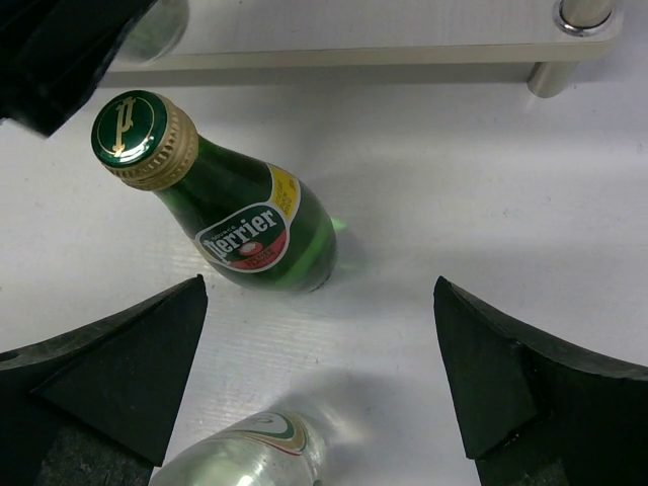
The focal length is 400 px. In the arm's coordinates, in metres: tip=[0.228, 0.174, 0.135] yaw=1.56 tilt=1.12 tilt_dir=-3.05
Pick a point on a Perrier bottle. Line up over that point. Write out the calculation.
Perrier bottle: at (248, 215)
Going straight down, the gripper lands at: (368, 311)
Gap right in the picture: about -0.029 m
Gap up in the picture: about 0.031 m
Picture right, in the arm's axes = (cos(yaw), sin(yaw)) = (cos(1.56), sin(1.56)) = (0.011, 1.000)
Picture up, in the arm's axes = (-sin(yaw), cos(yaw)) = (-1.000, 0.011)
Move = gap right * picture right + gap up * picture up = -0.029 * (0.011, 1.000) + 0.031 * (-1.000, 0.011) = (-0.031, -0.029) m
Goal = tip + move = (0.228, 0.174) + (-0.031, -0.029) = (0.197, 0.145) m
Distance to move = sqrt((-0.031)^2 + (-0.029)^2) = 0.042 m
Lined up before moving (within 0.02 m)? 0.042 >= 0.02, so no
